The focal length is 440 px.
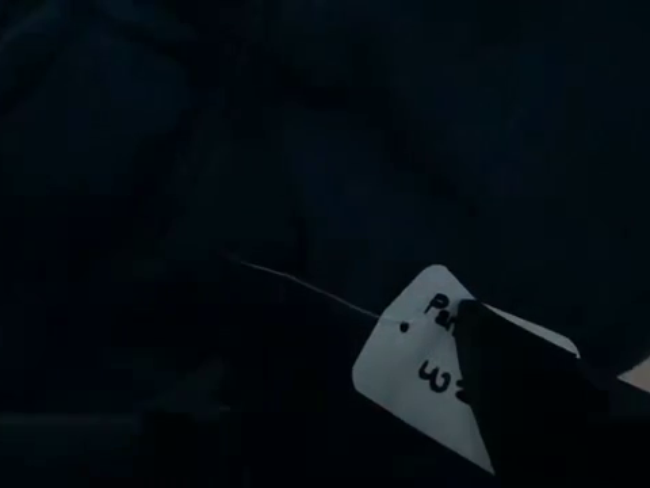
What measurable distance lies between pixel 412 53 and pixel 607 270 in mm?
79

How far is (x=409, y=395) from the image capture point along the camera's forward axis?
0.101 meters

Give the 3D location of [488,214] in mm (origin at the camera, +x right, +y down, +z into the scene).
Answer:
(43, -8, 112)

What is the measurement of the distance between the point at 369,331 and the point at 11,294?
0.089m

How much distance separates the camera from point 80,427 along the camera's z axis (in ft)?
0.117

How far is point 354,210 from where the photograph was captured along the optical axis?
11.3cm

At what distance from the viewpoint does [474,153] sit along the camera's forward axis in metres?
0.116

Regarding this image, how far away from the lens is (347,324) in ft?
0.349

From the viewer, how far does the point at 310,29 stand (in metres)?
0.127

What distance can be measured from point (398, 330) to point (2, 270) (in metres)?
0.100

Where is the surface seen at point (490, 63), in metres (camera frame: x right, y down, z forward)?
(0.048, -0.052, 0.123)

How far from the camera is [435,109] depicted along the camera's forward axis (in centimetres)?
11.8

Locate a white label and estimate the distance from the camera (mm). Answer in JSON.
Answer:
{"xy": [431, 355], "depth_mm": 103}

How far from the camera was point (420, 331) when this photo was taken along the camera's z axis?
0.105 meters
